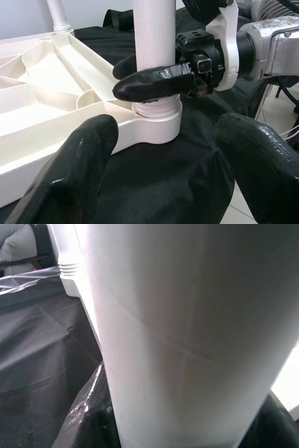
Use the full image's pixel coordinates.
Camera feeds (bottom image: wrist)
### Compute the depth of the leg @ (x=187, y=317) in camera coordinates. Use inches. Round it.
The leg @ (x=187, y=317) sits about 2 in away.

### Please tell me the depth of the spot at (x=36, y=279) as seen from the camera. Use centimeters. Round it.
I'd estimate 42 cm.

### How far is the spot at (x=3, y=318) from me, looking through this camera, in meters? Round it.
Somewhere near 0.30 m.

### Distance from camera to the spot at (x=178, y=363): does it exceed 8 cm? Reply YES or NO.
NO

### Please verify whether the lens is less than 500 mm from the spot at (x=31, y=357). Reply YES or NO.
YES

